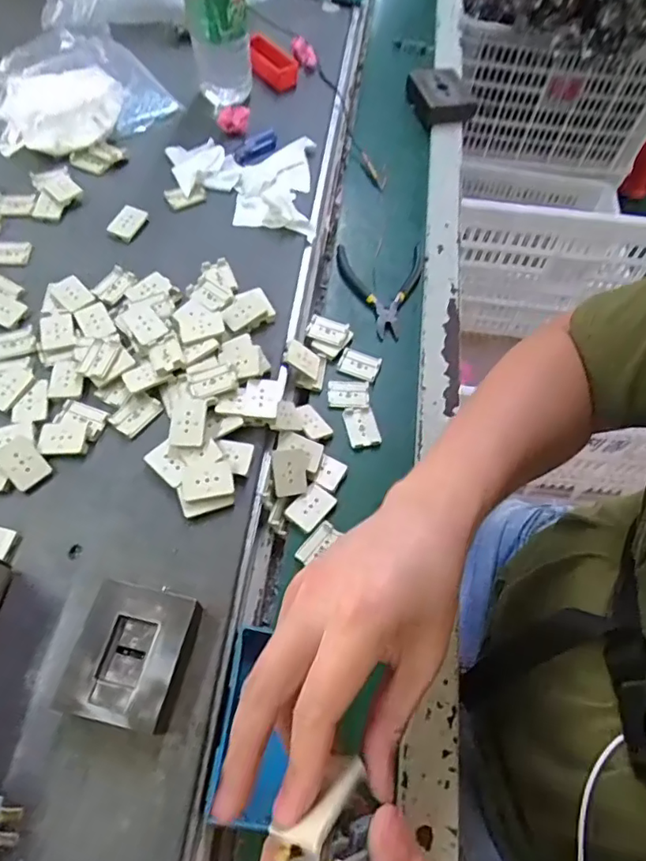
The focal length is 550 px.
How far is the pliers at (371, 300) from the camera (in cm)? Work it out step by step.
Edge pixels: (339, 244), (396, 339)
Actual size parallel to the image plane: about 11.6 cm
Size in pixels = sqrt((396 - 339)^2 + (339 - 244)^2) = 111 px
Depth = focal length * actual size / size in pixels = 550 * 11.6 / 111 = 57.5 cm
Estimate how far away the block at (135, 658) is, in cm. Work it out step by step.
Edge pixels: (151, 589), (107, 724)
Actual size parallel to the image plane: about 9.1 cm
Size in pixels = sqrt((151 - 107)^2 + (724 - 589)^2) = 142 px
Depth = focal length * actual size / size in pixels = 550 * 9.1 / 142 = 35.2 cm
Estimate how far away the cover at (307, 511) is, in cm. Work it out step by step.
Edge pixels: (326, 490), (294, 525)
Actual size parallel to the image plane: about 3.9 cm
Size in pixels = sqrt((326 - 294)^2 + (525 - 490)^2) = 47 px
Depth = focal length * actual size / size in pixels = 550 * 3.9 / 47 = 45.6 cm
